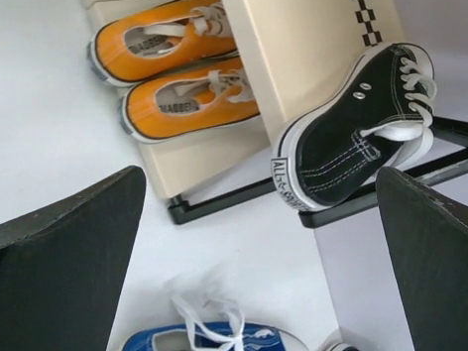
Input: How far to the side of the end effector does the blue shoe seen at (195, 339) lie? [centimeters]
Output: left: 6.9 cm
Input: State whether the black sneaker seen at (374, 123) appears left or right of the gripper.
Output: right
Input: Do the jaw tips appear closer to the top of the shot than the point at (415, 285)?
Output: yes
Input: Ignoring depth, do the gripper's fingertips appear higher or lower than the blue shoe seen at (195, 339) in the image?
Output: higher
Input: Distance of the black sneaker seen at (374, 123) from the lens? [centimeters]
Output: roughly 26.3 cm
